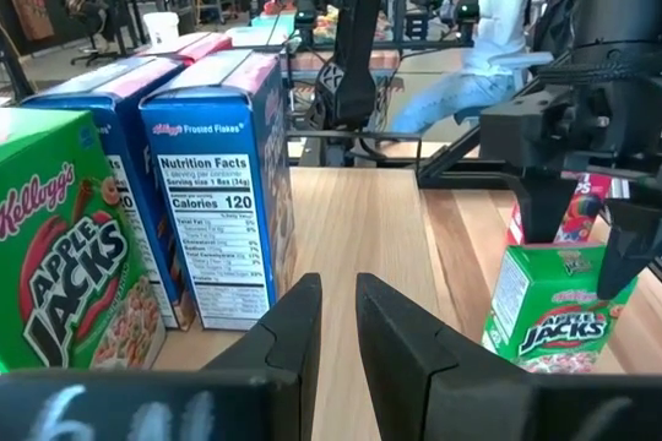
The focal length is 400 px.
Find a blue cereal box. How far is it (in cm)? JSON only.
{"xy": [212, 114], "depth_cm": 13.8}
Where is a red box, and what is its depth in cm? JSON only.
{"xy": [591, 191], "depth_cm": 42.0}
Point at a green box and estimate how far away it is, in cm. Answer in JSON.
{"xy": [551, 322], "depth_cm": 29.1}
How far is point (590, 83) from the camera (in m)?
0.236
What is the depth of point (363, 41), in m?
0.517
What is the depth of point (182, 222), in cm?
16.7
